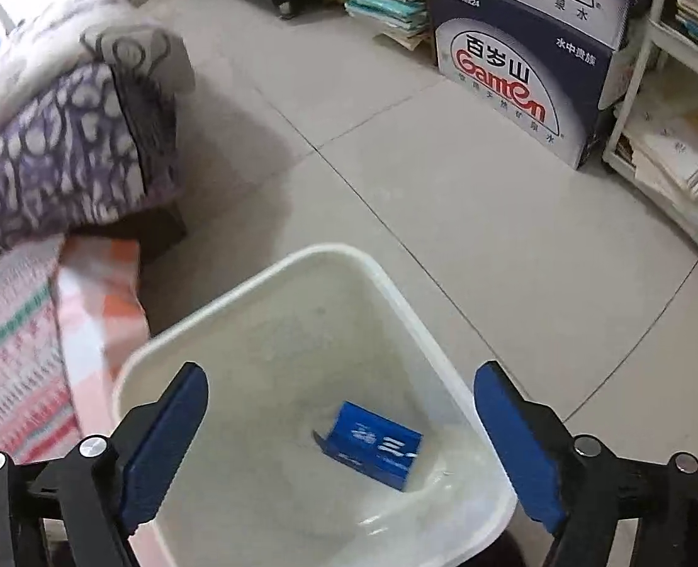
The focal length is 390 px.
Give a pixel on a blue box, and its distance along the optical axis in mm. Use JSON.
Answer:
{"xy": [376, 448], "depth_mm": 385}

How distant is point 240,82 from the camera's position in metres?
0.85

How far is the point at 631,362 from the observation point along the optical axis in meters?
0.42

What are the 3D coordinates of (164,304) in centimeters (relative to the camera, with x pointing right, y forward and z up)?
(-31.0, 60.2, -3.8)

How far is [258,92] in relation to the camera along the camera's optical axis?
80.7cm

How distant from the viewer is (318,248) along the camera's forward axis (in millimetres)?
264

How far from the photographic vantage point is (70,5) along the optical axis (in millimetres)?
532

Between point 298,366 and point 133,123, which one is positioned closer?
point 298,366

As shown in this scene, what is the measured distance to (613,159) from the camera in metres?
0.50

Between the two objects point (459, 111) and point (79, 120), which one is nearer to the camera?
point (79, 120)

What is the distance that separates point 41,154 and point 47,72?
13.3cm

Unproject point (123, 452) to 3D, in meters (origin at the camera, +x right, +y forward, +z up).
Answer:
(-0.048, 0.068, -0.037)

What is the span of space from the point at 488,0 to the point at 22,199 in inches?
29.12

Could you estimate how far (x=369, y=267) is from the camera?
0.25m

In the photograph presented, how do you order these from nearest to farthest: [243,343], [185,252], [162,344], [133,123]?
[162,344]
[243,343]
[133,123]
[185,252]

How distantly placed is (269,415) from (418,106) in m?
0.60

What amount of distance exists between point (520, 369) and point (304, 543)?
1.093 feet

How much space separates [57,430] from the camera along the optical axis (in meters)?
0.24
